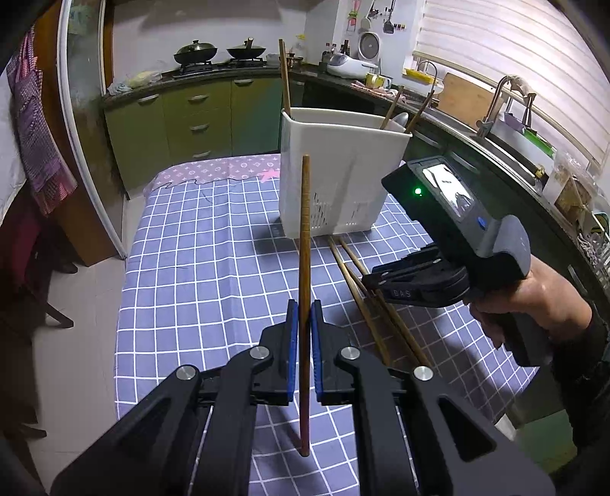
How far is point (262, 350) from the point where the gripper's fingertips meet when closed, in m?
0.052

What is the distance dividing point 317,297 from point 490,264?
18.3cm

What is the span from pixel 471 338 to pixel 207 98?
5.664 feet

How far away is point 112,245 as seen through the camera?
101.2cm

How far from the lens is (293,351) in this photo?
0.084 metres

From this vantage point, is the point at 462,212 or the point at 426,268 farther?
the point at 426,268

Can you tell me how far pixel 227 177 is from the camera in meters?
0.402

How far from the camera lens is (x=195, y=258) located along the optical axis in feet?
0.899

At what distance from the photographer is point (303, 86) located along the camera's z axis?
1260 millimetres

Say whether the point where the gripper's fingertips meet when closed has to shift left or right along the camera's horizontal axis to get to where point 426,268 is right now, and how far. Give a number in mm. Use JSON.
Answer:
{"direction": "right", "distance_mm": 98}

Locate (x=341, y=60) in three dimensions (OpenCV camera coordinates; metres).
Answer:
(0.248, -1.240, 1.154)

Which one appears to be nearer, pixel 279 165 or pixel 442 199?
pixel 442 199

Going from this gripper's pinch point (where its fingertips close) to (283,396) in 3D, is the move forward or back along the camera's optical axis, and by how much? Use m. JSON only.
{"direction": "back", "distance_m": 0.066}

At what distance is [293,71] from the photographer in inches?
51.00

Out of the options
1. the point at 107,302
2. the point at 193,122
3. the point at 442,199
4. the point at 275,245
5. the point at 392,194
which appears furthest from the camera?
the point at 193,122

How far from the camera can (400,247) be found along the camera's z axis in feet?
1.072

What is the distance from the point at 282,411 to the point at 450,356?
0.199 m

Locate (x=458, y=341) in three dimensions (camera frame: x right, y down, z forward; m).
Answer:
(0.194, 0.115, 0.232)

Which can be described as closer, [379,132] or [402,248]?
[379,132]

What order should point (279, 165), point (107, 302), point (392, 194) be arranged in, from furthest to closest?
1. point (107, 302)
2. point (279, 165)
3. point (392, 194)

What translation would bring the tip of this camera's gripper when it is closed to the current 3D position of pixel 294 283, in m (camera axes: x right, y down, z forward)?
(-0.010, 0.003, 0.138)

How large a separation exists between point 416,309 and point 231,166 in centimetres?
40.2

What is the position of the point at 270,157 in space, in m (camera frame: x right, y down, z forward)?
(-0.070, -0.195, 0.466)

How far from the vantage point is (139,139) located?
1.148 m

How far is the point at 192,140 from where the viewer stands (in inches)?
55.17

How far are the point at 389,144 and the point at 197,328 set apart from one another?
11.18 inches

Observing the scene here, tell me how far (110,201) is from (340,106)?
143.1 centimetres
